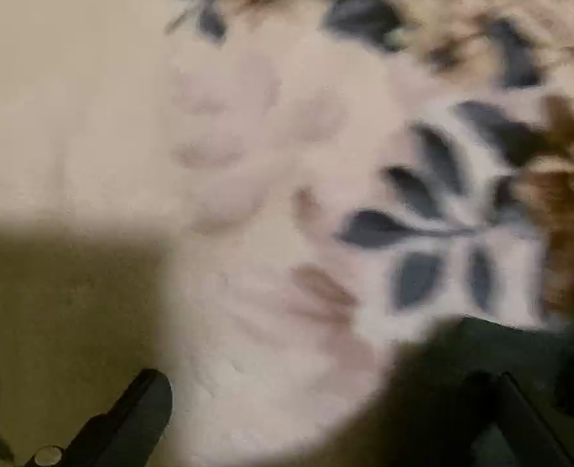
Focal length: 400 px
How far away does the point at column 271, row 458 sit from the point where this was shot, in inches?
About 4.5 inches.
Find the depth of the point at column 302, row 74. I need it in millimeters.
About 128 millimeters.
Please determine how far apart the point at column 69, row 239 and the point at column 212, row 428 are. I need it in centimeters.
Roughly 7.3 centimeters.
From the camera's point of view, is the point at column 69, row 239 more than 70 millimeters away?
Yes
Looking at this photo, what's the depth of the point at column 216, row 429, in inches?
The depth is 4.4 inches.
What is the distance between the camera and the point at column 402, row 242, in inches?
Looks like 5.0 inches.
